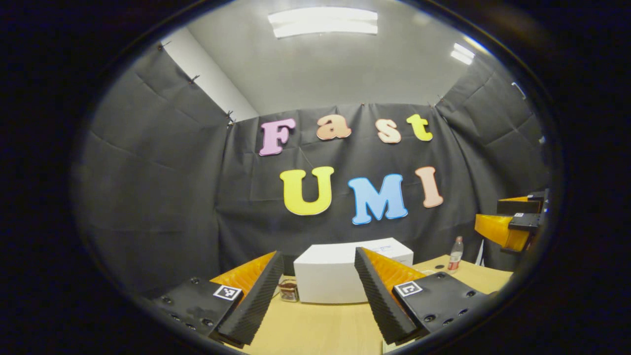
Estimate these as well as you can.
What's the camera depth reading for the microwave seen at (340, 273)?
It's 46.1 cm away.
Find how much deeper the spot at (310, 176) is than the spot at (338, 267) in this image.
It's 57.1 cm deeper.
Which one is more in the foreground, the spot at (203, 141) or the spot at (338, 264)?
The spot at (338, 264), I think.
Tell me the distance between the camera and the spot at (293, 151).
It's about 114.6 cm away.
